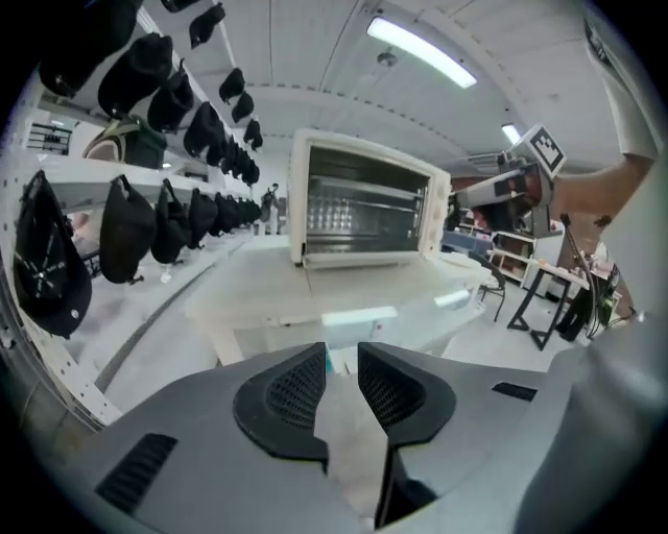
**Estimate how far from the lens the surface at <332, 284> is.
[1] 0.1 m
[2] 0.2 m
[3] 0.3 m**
[3] 0.3 m

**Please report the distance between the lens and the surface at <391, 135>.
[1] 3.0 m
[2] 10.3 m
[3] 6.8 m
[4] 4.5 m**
[1] 3.0 m

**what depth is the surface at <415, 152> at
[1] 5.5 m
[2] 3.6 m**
[2] 3.6 m

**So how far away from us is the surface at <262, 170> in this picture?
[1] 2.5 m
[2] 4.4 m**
[2] 4.4 m

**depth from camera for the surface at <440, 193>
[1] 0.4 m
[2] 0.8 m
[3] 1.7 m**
[1] 0.4 m

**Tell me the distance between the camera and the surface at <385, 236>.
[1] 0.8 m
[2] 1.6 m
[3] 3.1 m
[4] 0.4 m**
[4] 0.4 m

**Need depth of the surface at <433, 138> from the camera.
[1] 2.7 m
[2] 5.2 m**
[1] 2.7 m

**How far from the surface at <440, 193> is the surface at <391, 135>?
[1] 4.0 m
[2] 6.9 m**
[1] 4.0 m

